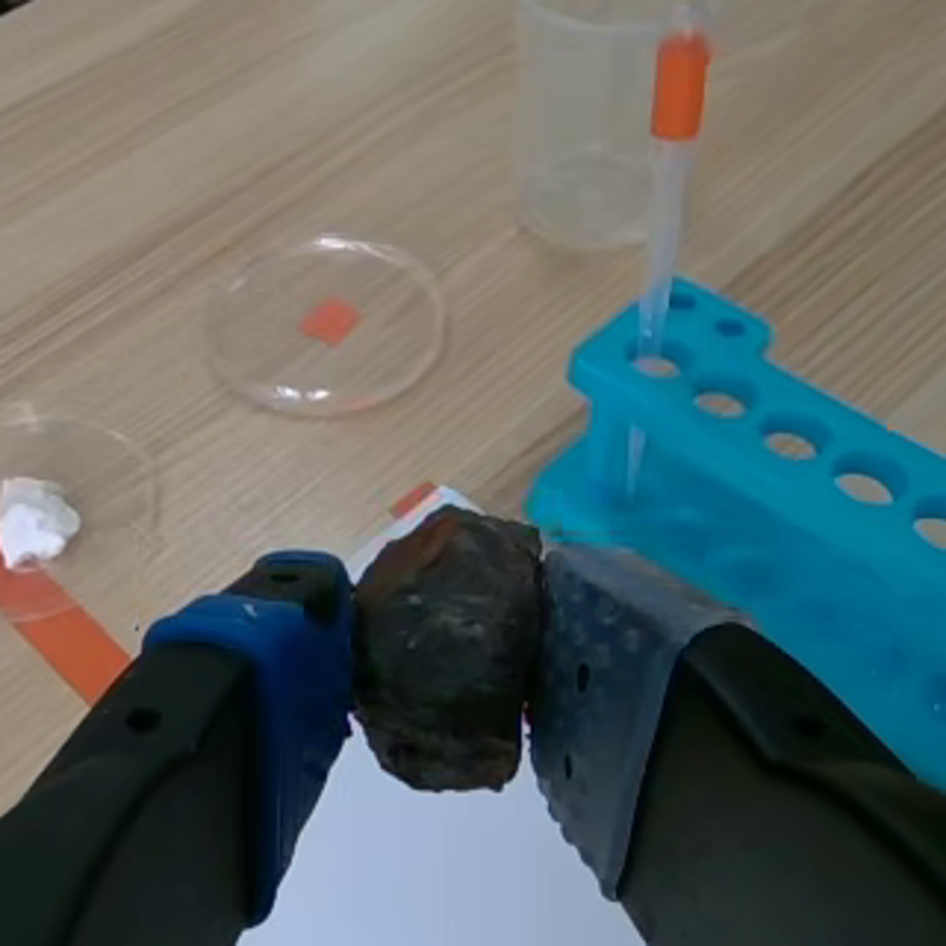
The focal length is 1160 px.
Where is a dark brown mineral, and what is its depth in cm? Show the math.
Location: (449, 652)
Opposite edges: (449, 508), (449, 791)
Apparent size = 791 - 508 = 283 px
True size: about 3.6 cm
Distance from the camera = focal length * true size / apparent size = 1160 * 3.6 / 283 = 14.8 cm
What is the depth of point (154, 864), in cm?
9.4
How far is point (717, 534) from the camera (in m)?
0.350
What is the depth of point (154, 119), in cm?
52.4
